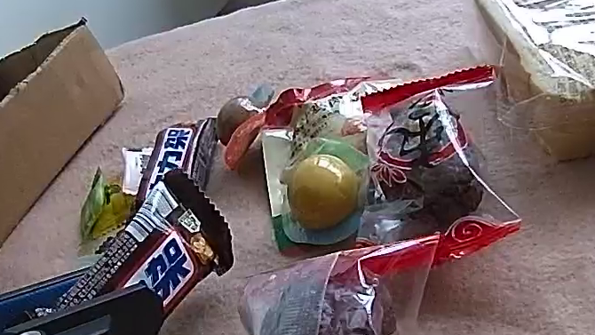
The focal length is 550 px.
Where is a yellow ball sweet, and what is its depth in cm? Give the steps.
Pixel: (324, 186)
Edge pixels: (324, 154), (324, 228)
Apparent size = 228 − 154 = 74 px
Physical size ≈ 2.6 cm
Depth = focal length × physical size ÷ apparent size = 550 × 2.6 ÷ 74 = 19.3 cm
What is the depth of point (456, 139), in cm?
16.7
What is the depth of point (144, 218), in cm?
17.5
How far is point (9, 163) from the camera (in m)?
0.28
